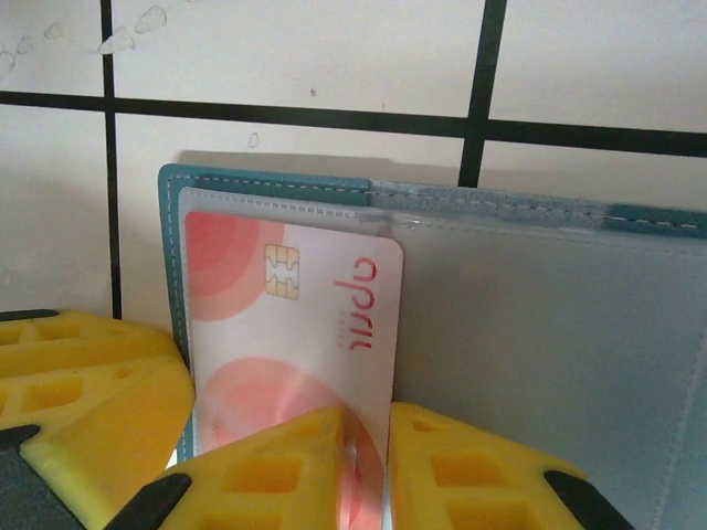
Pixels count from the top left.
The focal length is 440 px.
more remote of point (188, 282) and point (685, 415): Point (188, 282).
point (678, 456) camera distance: 3 in.
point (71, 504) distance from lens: 3 in.
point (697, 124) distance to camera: 3 in.
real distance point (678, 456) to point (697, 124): 2 in.
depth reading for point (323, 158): 4 in.
